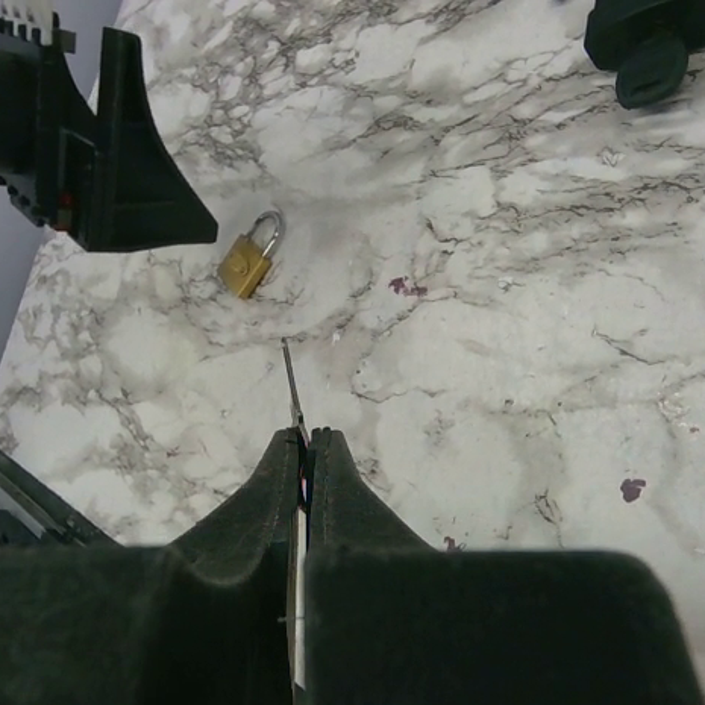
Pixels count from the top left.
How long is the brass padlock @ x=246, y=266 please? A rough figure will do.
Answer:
roughly 59 millimetres
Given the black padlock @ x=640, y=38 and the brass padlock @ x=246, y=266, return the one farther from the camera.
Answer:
the brass padlock
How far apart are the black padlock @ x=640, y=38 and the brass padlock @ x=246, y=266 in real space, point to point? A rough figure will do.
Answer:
roughly 242 millimetres
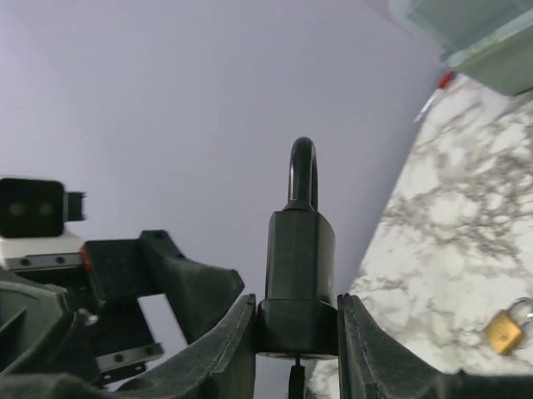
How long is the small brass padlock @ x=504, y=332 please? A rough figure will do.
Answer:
roughly 58 millimetres
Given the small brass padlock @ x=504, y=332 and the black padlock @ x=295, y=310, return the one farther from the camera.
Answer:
the small brass padlock
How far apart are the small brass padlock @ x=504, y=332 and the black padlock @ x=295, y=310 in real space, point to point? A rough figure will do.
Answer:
roughly 325 millimetres
